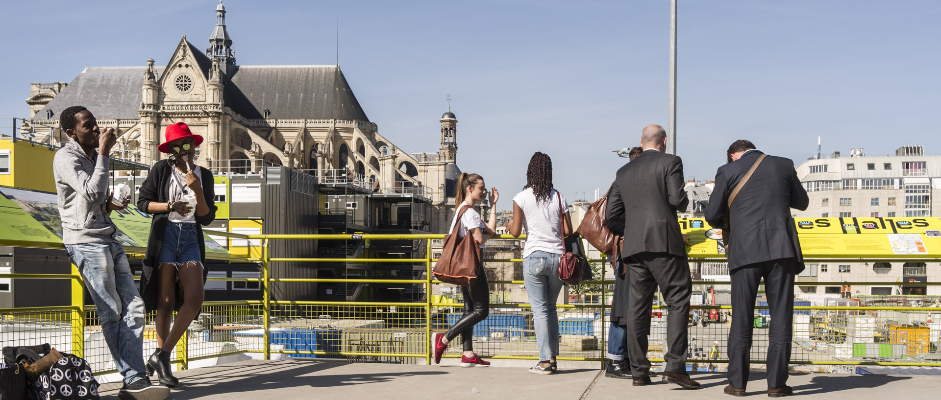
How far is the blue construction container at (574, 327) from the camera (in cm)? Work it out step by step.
Opposite edges: (558, 326), (593, 326)
Physical span ≈ 31.6 cm
Apparent span = 593 − 558 = 35 px
Focal length ≈ 780 px
Depth = focal length × physical span ÷ apparent span = 780 × 31.6 ÷ 35 = 704.2 cm
